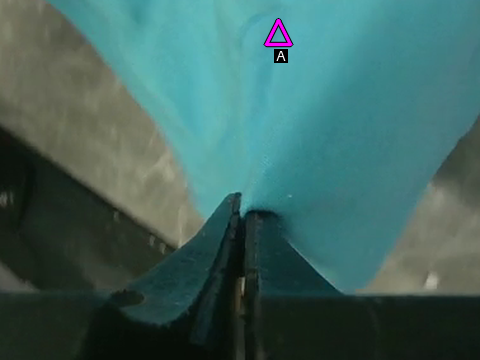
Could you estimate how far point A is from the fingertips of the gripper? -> 149 millimeters
